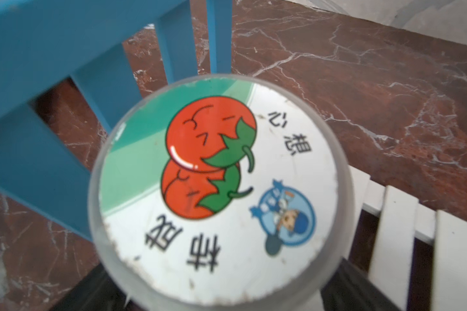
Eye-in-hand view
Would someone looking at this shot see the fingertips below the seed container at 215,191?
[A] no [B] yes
[B]
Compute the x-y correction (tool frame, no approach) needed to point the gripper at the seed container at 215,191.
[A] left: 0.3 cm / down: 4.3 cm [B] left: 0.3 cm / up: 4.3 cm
[B]
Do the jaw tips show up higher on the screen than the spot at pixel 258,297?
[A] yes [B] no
[A]
